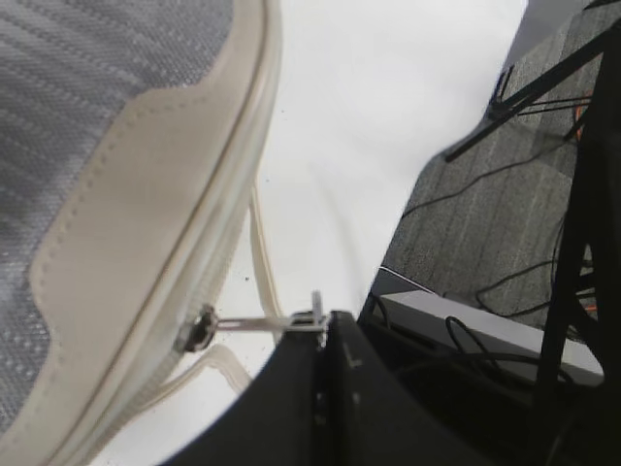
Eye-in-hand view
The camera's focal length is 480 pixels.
The spot at pixel <259, 199> and the spot at pixel <533, 306>: which is further from the camera? Reply in plain English.
=> The spot at pixel <533, 306>, by depth.
How much farther into the scene does the spot at pixel <567, 117> lie than the spot at pixel <348, 37>? Reply in plain English.
=> Roughly 982 millimeters farther from the camera.
Is the spot at pixel <394, 78> nearer the camera than the spot at pixel <565, 185>, or is it the reverse? Reply in plain English.
=> The spot at pixel <394, 78>.
Calculate the distance from the spot at pixel <533, 306> to the spot at pixel <348, 37>. Reply in plain English.
=> Just about 1043 millimeters.
what is distance between the spot at pixel <567, 117> and the spot at pixel <565, 185>
Reply in plain English.
=> Looks like 191 millimeters.
How far back from the lens is the spot at pixel <288, 140>? Reply in plain English.
=> It's roughly 292 millimeters from the lens.
